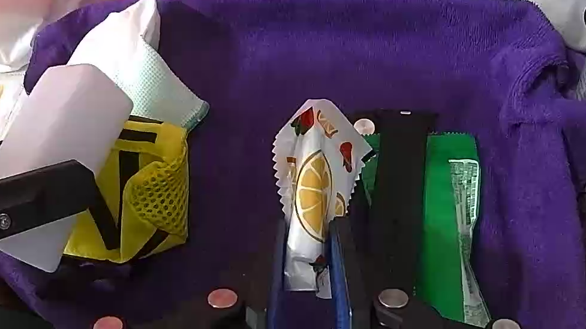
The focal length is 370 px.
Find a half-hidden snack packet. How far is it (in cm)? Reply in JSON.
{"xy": [318, 151], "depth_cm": 11.4}
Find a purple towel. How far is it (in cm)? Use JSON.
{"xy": [255, 51], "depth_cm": 22.2}
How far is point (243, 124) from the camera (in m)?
0.199
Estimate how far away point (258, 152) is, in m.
0.188
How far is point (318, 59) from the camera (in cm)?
20.7
